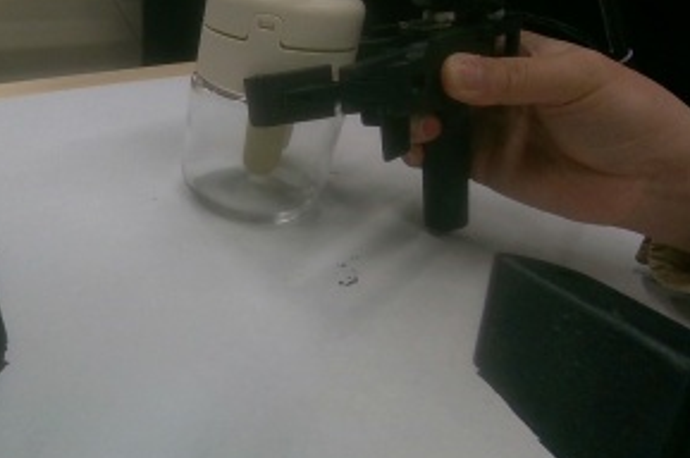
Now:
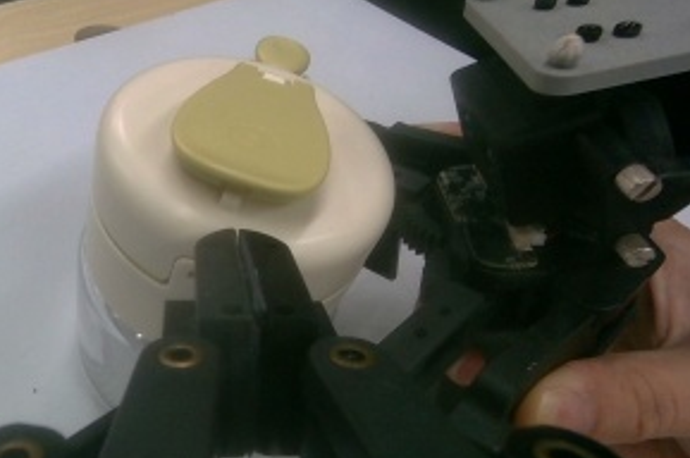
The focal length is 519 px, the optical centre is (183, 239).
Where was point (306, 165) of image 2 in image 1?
out of view
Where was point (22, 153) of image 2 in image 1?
[133, 118]
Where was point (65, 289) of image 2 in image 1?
[168, 167]
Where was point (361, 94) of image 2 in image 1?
hidden
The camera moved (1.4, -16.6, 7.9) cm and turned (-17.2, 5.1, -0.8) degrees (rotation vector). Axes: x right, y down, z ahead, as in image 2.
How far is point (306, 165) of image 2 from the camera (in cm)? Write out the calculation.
In image 1: out of view, so can't triangulate
Estimated depth ≈ 10.9 cm
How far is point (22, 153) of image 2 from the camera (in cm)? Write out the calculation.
In image 1: (133, 118)
Lens distortion: small
Without the rotation = (133, 118) rotated by (17.2, -5.1, 0.8) degrees = (79, -69)
Parallax in y = -69 − 153 = -222 px
Pixels from centre = -69 − 239 = -308 px
Depth = (focal length × move down − pixels from centre × move ahead) / parallax = (519 × (-16.6) − (-308) × 7.9) / (-222) = (-8615.4 − (-2433.2)) / (-222) = -6182.2 / (-222) = 27.8 cm
